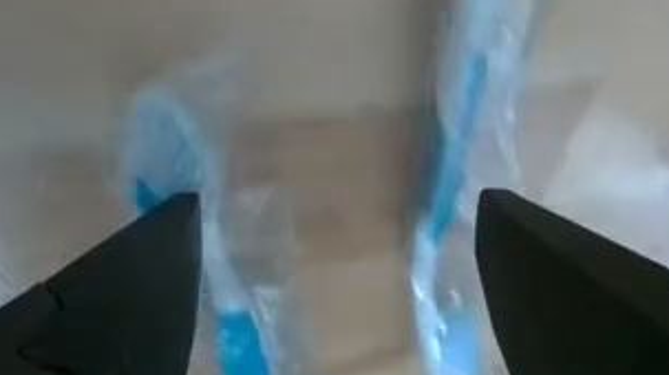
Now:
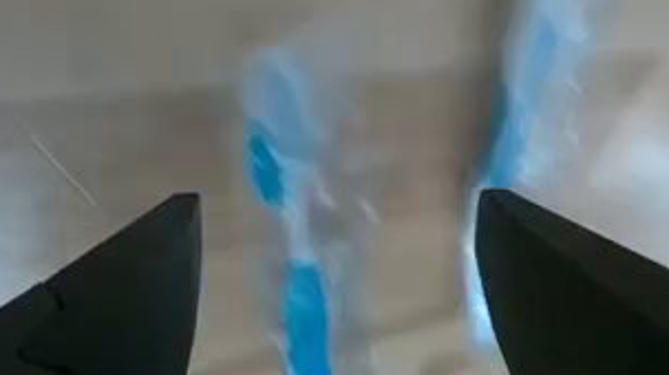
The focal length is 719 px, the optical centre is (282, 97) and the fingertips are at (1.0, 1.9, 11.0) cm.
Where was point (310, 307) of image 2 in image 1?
[246, 357]
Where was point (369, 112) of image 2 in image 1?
[284, 152]
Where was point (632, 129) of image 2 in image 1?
[579, 155]
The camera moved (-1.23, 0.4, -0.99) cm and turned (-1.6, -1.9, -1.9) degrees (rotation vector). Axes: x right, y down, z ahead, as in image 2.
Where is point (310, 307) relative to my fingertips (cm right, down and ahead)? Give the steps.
Match in image 1: (246, 357)
Lens distortion: small
Corrected for the turn = (246, 357) rotated by (1.6, 1.9, 1.9) degrees = (262, 333)
Parallax in x = 262 - 310 = -48 px
Pixels from centre = 262 - 282 = -20 px
Depth = (focal length * move right - pixels from centre * move ahead) / parallax = (719 * (-1.23) - (-20) * (-0.99)) / (-48) = (-884.37 - 19.8) / (-48) = -904.17 / (-48) = 18.8 cm
Right of the camera = (x - centre x) * depth / focal length = (310 - 282) * 18.8 / 719 = 0.7 cm
Down from the camera = (y - centre y) * depth / focal length = (307 - 97) * 18.8 / 719 = 5.5 cm
From the fingertips = (right, down, depth) - fingertips = (0.7, 5.5, 18.8) - (1.0, 1.9, 11.0) = (-0.3, 3.6, 7.8) cm
Between the fingers? no
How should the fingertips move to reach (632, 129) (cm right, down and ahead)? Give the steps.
Match in image 1: (579, 155)
Lens distortion: small
Corrected for the turn = (579, 155) rotated by (1.6, 1.9, 1.9) degrees = (605, 146)
Parallax in x = 605 - 632 = -27 px
Pixels from centre = 605 - 282 = 323 px
Depth = (focal length * move right - pixels from centre * move ahead) / parallax = (719 * (-1.23) - 323 * (-0.99)) / (-27) = (-884.37 - (-319.77)) / (-27) = -564.6 / (-27) = 20.9 cm
Right of the camera = (x - centre x) * depth / focal length = (632 - 282) * 20.9 / 719 = 10.2 cm
Down from the camera = (y - centre y) * depth / focal length = (129 - 97) * 20.9 / 719 = 0.9 cm
From the fingertips = (right, down, depth) - fingertips = (10.2, 0.9, 20.9) - (1.0, 1.9, 11.0) = (9.2, -1.0, 9.9) cm
Between the fingers? no
